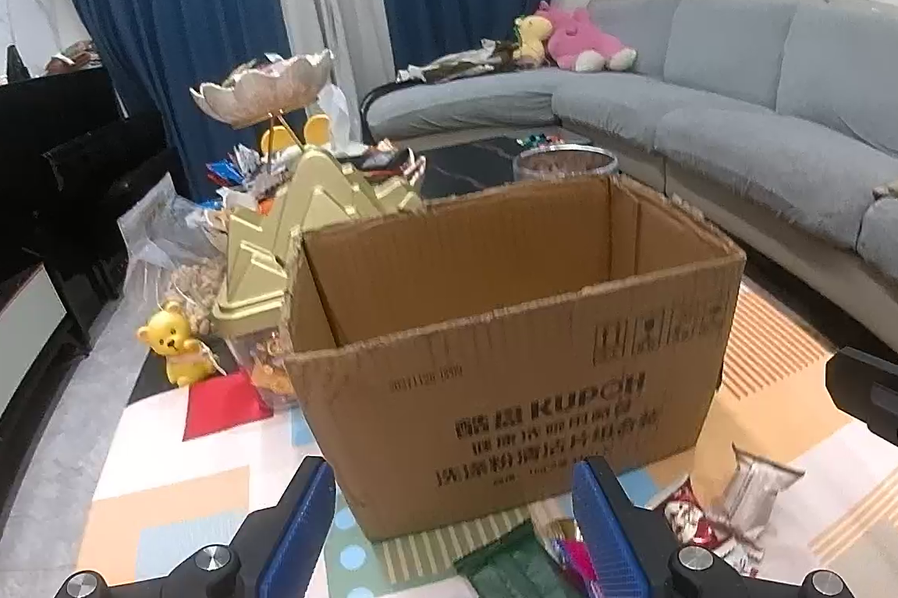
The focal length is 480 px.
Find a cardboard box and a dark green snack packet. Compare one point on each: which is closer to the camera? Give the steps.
Cardboard box: pixel (495, 337), depth ≈ 20.5 cm
Dark green snack packet: pixel (526, 591), depth ≈ 23.7 cm
Compare the depths: 20.5 < 23.7
Closer to the camera: cardboard box
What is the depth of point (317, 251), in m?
0.32
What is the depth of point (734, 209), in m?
1.03
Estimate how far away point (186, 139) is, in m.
2.15
